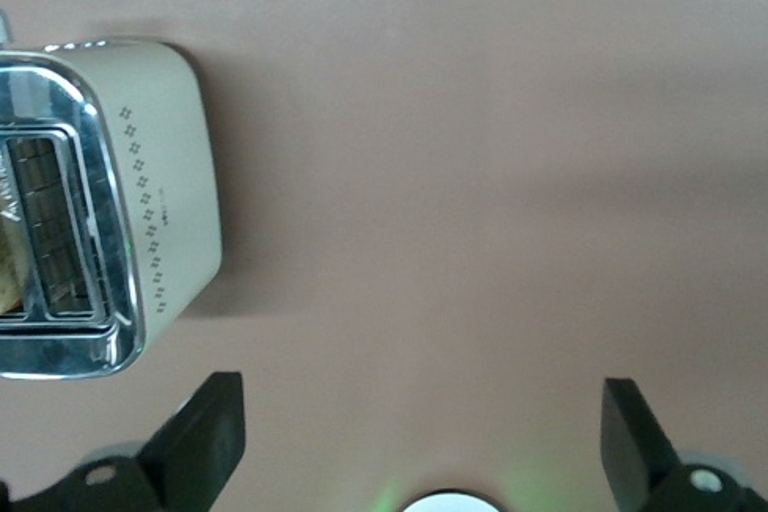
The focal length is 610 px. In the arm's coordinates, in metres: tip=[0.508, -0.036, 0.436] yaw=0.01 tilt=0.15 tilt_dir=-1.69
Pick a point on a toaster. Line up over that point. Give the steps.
Toaster: at (88, 134)
Going straight down, the gripper lands at: (459, 137)
Gap right in the picture ≈ -0.253 m
Gap up in the picture ≈ 0.038 m
Picture right, in the arm's axes = (cos(yaw), sin(yaw)) = (cos(0.01), sin(0.01)) = (1.000, 0.010)
Picture up, in the arm's axes = (-sin(yaw), cos(yaw)) = (-0.010, 1.000)
Move = gap right × picture right + gap up × picture up = -0.253 × (1.000, 0.010) + 0.038 × (-0.010, 1.000) = (-0.253, 0.035) m
Target = tip + move = (0.508, -0.036) + (-0.253, 0.035) = (0.255, -0.001) m
Length of the move = √((-0.253)² + 0.035²) = 0.255 m
Lined up already (within 0.02 m)? 0.255 ≥ 0.02, so no
